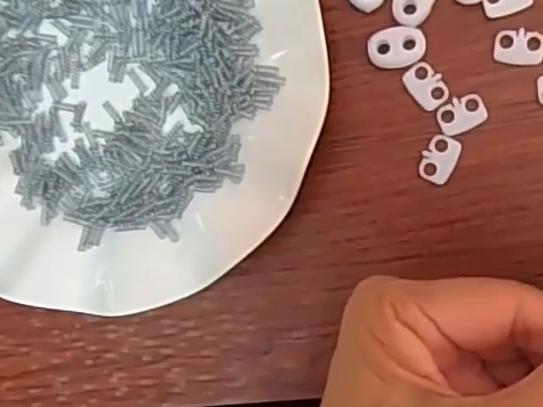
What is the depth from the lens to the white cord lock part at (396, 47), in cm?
26.7
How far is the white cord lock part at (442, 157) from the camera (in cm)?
26.6
